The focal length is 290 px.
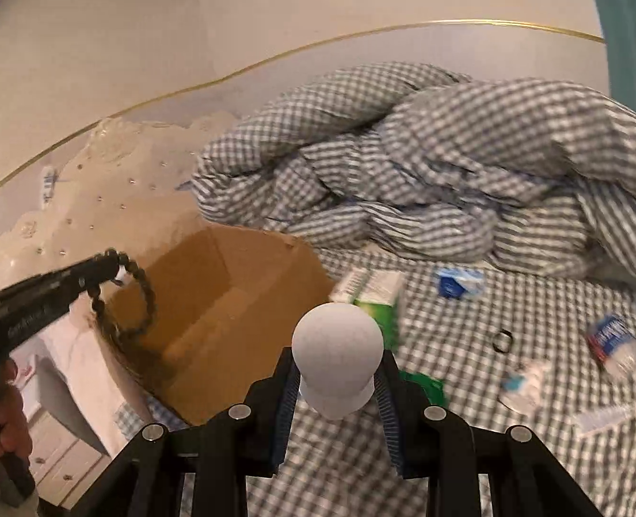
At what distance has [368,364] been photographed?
10.3 cm

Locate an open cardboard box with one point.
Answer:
(241, 295)

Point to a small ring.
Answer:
(503,341)

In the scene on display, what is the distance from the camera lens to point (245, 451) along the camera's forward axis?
6.2cm

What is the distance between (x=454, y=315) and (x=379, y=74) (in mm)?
475

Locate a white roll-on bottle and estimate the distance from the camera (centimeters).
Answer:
(335, 341), 10.9 centimeters

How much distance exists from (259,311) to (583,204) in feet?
1.579

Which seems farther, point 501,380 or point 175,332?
point 175,332

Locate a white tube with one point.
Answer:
(605,417)

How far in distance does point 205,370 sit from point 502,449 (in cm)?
27.0

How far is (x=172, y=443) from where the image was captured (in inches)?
2.48

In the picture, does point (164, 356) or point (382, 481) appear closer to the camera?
point (382, 481)

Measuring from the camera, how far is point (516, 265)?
41.6cm

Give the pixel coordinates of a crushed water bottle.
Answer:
[616, 341]

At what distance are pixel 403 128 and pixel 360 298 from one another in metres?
0.311

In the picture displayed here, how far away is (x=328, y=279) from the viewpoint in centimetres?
42.1

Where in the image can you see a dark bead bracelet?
(140, 295)

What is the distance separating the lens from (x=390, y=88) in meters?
0.501

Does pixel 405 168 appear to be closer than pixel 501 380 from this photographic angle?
No

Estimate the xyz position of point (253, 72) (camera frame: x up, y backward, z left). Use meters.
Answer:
(1.073, -1.423, 0.383)

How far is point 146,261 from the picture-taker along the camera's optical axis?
1.474ft

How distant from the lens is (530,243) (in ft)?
1.292

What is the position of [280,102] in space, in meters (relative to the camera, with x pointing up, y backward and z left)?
(0.308, -0.519, 0.077)
